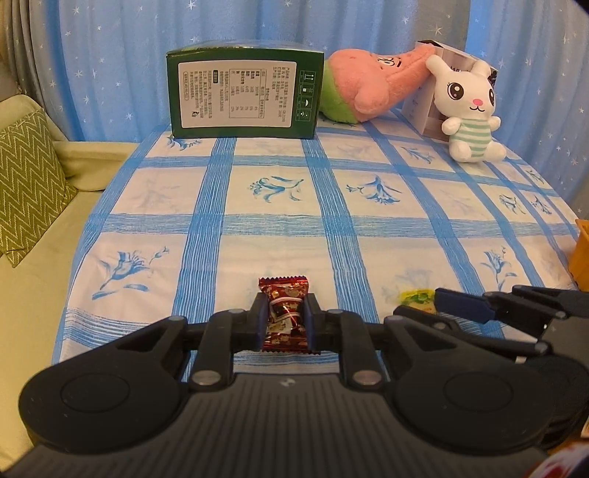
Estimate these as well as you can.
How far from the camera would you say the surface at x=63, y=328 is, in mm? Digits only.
140

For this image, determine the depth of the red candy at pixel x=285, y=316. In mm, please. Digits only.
146

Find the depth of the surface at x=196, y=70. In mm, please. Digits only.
295

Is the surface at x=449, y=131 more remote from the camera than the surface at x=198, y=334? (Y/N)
Y.

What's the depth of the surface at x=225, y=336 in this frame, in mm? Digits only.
81

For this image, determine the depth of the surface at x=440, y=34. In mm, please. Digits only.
448

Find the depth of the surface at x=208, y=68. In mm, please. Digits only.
297

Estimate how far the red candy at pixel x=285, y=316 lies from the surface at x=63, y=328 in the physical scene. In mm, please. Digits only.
163

